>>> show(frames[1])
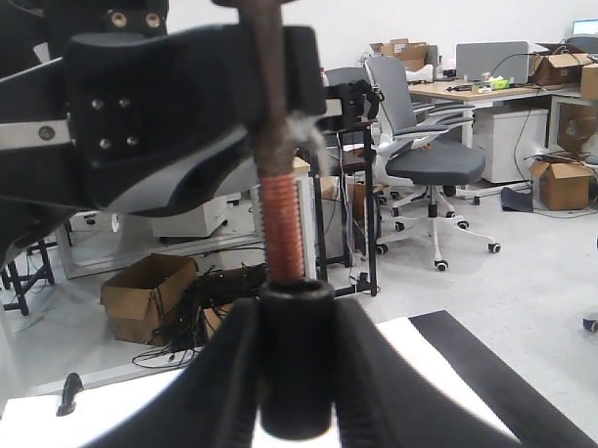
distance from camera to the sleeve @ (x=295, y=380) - 0.4 ft
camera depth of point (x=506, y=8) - 14.5 ft
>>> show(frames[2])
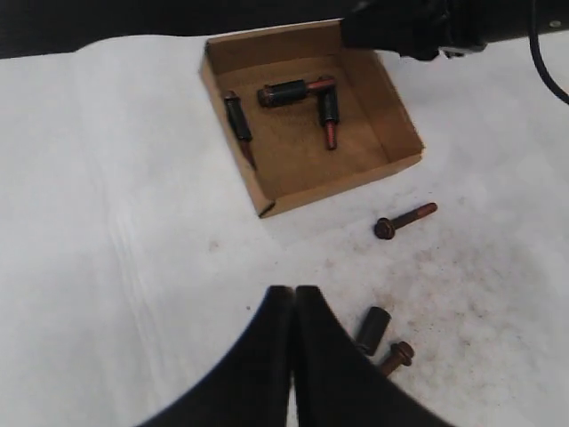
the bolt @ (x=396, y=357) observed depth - 1.1 ft
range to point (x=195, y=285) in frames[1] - 7.1 ft
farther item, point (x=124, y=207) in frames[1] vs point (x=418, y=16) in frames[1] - Point (x=418, y=16) in frames[1]
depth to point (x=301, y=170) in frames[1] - 6.0 ft
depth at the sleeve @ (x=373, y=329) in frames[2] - 1.1 ft
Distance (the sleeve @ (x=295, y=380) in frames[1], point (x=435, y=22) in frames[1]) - 16.3 ft
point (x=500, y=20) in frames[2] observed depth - 0.8 ft
